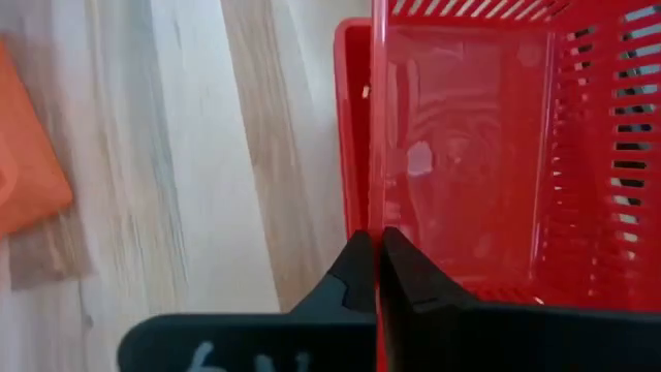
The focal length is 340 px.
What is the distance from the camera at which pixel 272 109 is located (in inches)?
8.97

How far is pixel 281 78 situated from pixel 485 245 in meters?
0.171

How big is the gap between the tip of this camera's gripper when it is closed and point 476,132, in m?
0.092

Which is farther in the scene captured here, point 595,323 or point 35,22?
point 35,22

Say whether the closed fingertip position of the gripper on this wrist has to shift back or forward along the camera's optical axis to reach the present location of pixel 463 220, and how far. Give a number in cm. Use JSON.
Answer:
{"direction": "forward", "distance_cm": 5.4}

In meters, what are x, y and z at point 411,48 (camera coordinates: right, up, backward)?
(0.038, 0.066, -0.157)

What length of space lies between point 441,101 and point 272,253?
12.7cm

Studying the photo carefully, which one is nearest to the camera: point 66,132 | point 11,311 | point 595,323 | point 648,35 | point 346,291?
point 595,323

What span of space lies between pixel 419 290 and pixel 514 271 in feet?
0.428

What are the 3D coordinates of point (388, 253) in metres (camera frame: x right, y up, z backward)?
(0.015, -0.017, -0.084)

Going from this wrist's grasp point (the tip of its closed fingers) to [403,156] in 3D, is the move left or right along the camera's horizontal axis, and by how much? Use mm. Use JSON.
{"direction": "right", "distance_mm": 24}

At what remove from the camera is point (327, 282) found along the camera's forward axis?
0.069m

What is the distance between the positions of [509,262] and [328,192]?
11.0 cm

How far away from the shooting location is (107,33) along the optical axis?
0.747 ft

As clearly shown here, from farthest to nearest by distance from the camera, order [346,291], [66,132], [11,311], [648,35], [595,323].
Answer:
[66,132] > [11,311] > [648,35] > [346,291] > [595,323]

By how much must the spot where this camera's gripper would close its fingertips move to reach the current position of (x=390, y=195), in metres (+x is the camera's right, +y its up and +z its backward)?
(0.018, 0.015, -0.048)

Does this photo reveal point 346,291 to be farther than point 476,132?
No

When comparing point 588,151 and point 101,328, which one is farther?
point 101,328

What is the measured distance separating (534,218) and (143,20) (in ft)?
0.926

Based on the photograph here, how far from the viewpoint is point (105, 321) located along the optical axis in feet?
0.586

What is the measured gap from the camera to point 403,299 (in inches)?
2.55

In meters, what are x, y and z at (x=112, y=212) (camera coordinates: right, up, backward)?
(-0.130, -0.015, -0.195)

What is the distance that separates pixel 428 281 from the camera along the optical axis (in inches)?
2.69

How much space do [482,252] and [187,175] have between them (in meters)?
0.176

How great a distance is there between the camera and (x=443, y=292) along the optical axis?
64 millimetres

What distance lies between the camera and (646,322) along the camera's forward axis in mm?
33

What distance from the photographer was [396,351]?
2.84 inches
